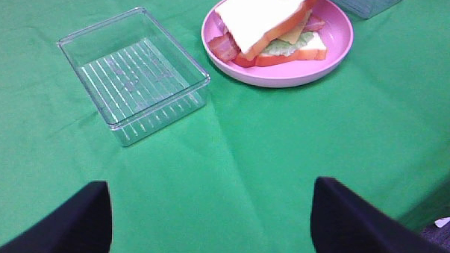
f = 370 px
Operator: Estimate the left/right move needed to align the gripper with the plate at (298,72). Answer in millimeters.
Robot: right: 125
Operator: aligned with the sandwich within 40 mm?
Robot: no
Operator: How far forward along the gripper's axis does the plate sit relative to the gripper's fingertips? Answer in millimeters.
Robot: 381
